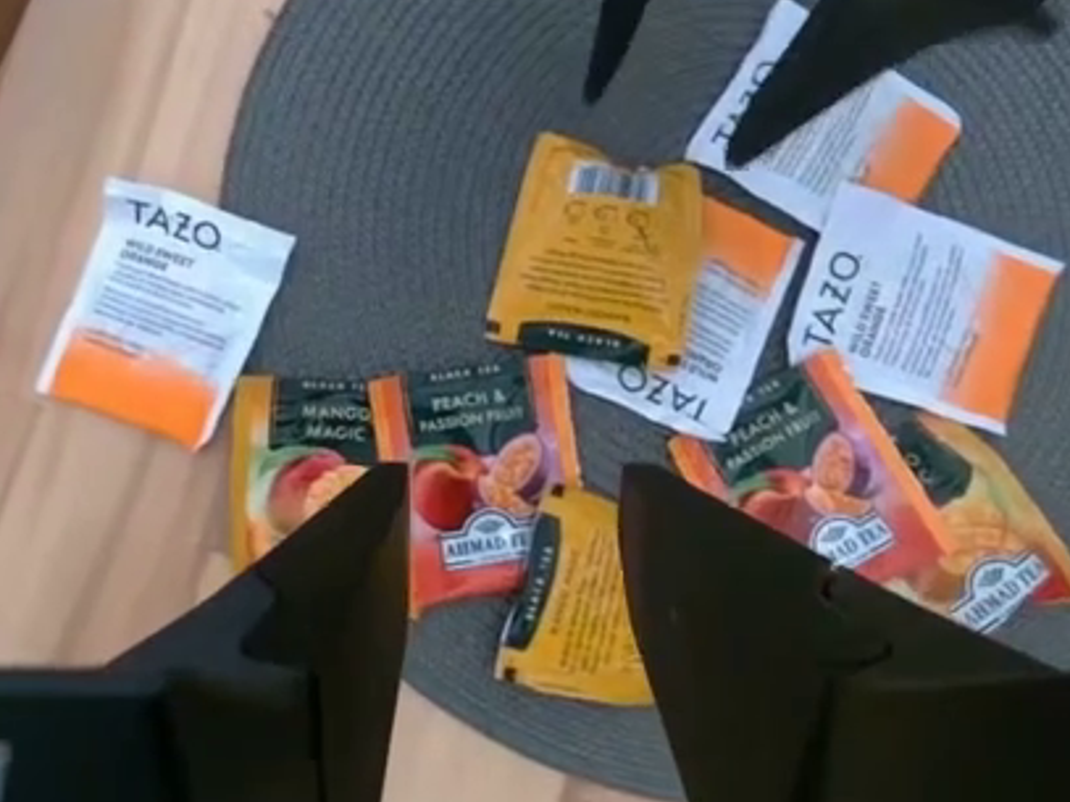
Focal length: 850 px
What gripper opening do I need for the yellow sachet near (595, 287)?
roughly 63 mm
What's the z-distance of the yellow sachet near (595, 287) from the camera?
I'd estimate 282 mm.
